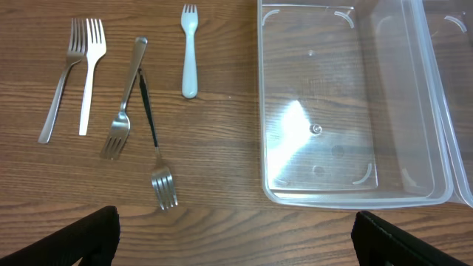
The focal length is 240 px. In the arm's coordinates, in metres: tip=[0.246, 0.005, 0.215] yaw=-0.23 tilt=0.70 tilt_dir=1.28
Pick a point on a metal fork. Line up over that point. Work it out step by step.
Metal fork: pixel (76, 50)
Where the gripper would land: (228, 201)
Offset right in the picture ≈ -0.226 m
Offset up in the picture ≈ 0.212 m
Picture right, in the arm's axes = (cos(yaw), sin(yaw)) = (cos(-0.23), sin(-0.23)) = (0.974, -0.228)
Picture up, in the arm's axes = (-sin(yaw), cos(yaw)) = (0.228, 0.974)
Move = offset right * picture right + offset up * picture up = -0.226 * (0.974, -0.228) + 0.212 * (0.228, 0.974) = (-0.172, 0.258) m
Target = tip + move = (0.246, 0.005) + (-0.172, 0.258) = (0.074, 0.263) m
Distance to move = sqrt((-0.172)^2 + 0.258^2) = 0.310 m
Already lined up (within 0.02 m)? 0.310 >= 0.02, so no
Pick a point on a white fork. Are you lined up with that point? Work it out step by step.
White fork: pixel (96, 33)
Where the gripper would land: (228, 201)
Offset right in the picture ≈ -0.202 m
Offset up in the picture ≈ 0.241 m
Picture right, in the arm's axes = (cos(yaw), sin(yaw)) = (cos(-0.23), sin(-0.23)) = (0.974, -0.228)
Picture up, in the arm's axes = (-sin(yaw), cos(yaw)) = (0.228, 0.974)
Move = offset right * picture right + offset up * picture up = -0.202 * (0.974, -0.228) + 0.241 * (0.228, 0.974) = (-0.142, 0.281) m
Target = tip + move = (0.246, 0.005) + (-0.142, 0.281) = (0.104, 0.286) m
Distance to move = sqrt((-0.142)^2 + 0.281^2) = 0.315 m
Lined up (within 0.02 m)? 0.315 >= 0.02, so no
